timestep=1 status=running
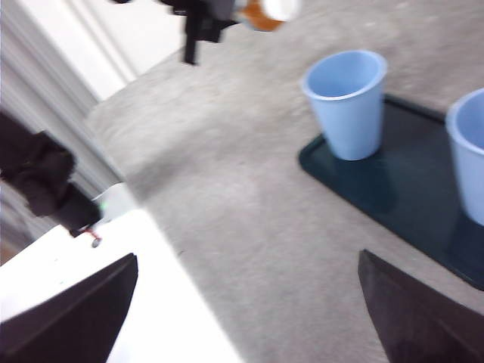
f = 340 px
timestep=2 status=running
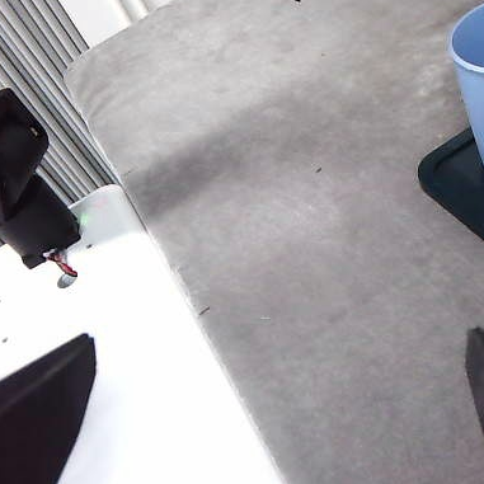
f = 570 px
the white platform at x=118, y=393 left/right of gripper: left
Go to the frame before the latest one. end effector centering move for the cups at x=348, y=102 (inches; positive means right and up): (+4, +1)
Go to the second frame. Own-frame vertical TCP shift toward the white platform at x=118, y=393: down
